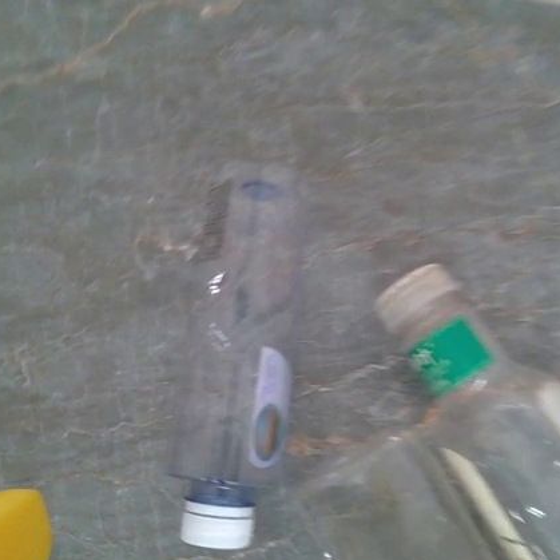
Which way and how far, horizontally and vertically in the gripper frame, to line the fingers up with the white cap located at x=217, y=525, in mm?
left: 39 mm and down: 108 mm
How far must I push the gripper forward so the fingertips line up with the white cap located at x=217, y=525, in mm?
98 mm
